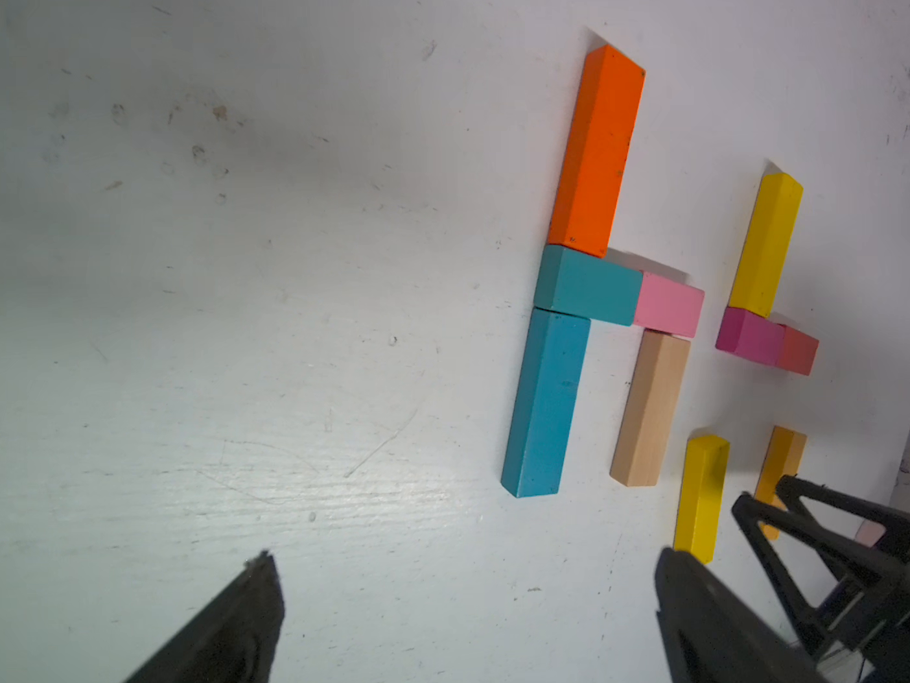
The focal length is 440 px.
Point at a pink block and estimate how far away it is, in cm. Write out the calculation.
Location: (671, 302)
Edge pixels: (662, 331), (674, 281)
Span in the image = √((674 - 662)² + (331 - 281)²) = 51 px
Real span ≈ 2.8 cm
Distance from the camera = focal length × real span / span in the image = 440 × 2.8 / 51 = 24.2 cm
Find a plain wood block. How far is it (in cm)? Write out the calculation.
Location: (662, 351)
Edge pixels: (631, 485), (668, 335)
Span in the image = √((668 - 631)² + (485 - 335)²) = 154 px
Real span ≈ 8.8 cm
Distance from the camera = focal length × real span / span in the image = 440 × 8.8 / 154 = 25.1 cm
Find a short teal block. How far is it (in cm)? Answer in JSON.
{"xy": [584, 286], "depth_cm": 21.9}
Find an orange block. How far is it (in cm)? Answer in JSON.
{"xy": [606, 107], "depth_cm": 20.8}
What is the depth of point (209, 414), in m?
0.157
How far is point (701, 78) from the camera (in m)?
0.256
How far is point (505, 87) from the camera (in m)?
0.193
